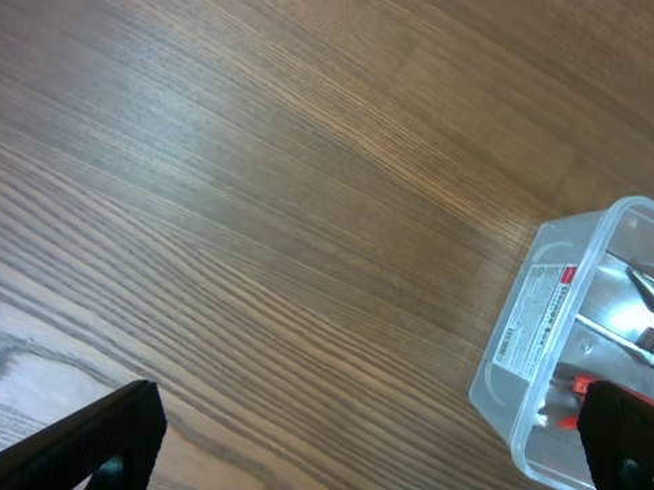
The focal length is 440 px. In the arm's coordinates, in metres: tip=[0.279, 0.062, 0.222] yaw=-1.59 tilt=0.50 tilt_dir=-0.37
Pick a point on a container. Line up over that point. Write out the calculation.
Container: pixel (545, 347)
Spot straight below the gripper: (312, 294)
Offset right in the image ≈ 0.134 m
Offset up in the image ≈ -0.024 m
Image right, in the arm's axes = (cos(yaw), sin(yaw)) = (cos(-1.59), sin(-1.59)) = (-0.019, -1.000)
Image up, in the arm's axes = (-sin(yaw), cos(yaw)) = (1.000, -0.019)
Move = offset right × image right + offset up × image up = 0.134 × (-0.019, -1.000) + (-0.024) × (1.000, -0.019) = (-0.027, -0.134) m
Target = tip + move = (0.279, 0.062) + (-0.027, -0.134) = (0.252, -0.072) m
Distance to move = √((-0.027)² + (-0.134)²) = 0.137 m
Lined up already (within 0.02 m)? 0.137 ≥ 0.02, so no
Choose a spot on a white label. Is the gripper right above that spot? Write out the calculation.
White label: pixel (545, 287)
Spot straight below the gripper: (312, 294)
Offset right in the image ≈ 0.154 m
Offset up in the image ≈ 0.009 m
Image right, in the arm's axes = (cos(yaw), sin(yaw)) = (cos(-1.59), sin(-1.59)) = (-0.019, -1.000)
Image up, in the arm's axes = (-sin(yaw), cos(yaw)) = (1.000, -0.019)
Move = offset right × image right + offset up × image up = 0.154 × (-0.019, -1.000) + 0.009 × (1.000, -0.019) = (0.006, -0.154) m
Target = tip + move = (0.279, 0.062) + (0.006, -0.154) = (0.285, -0.092) m
Distance to move = √(0.006² + (-0.154)²) = 0.154 m
Lined up (within 0.02 m)? 0.154 ≥ 0.02, so no
